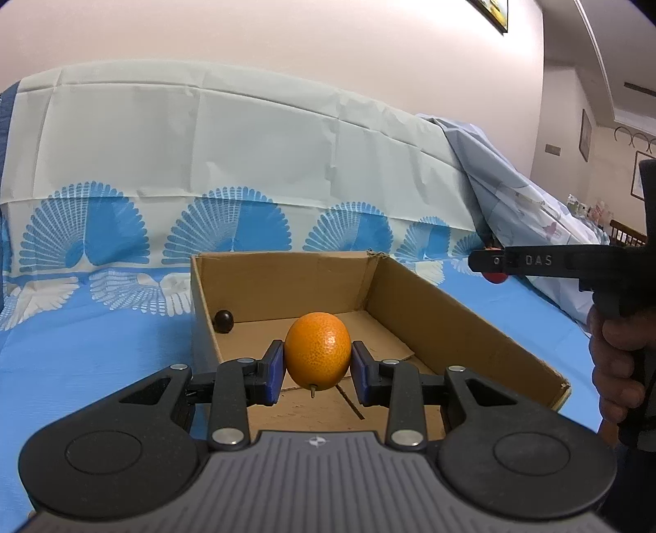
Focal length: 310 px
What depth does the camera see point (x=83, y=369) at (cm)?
28.1 centimetres
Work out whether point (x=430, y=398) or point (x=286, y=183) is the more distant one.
point (x=286, y=183)
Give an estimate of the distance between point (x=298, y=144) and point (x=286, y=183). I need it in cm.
9.2 centimetres
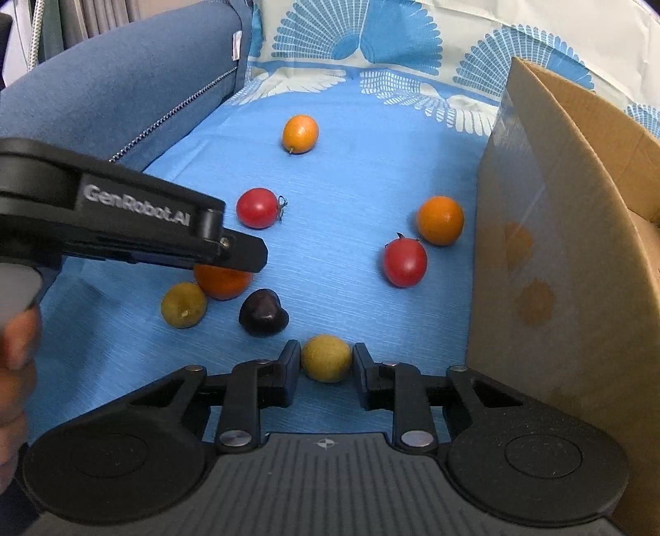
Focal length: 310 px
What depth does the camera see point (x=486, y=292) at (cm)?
17.4 centimetres
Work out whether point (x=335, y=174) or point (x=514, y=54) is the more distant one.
point (x=514, y=54)
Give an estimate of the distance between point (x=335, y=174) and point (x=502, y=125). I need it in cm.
16.3 centimetres
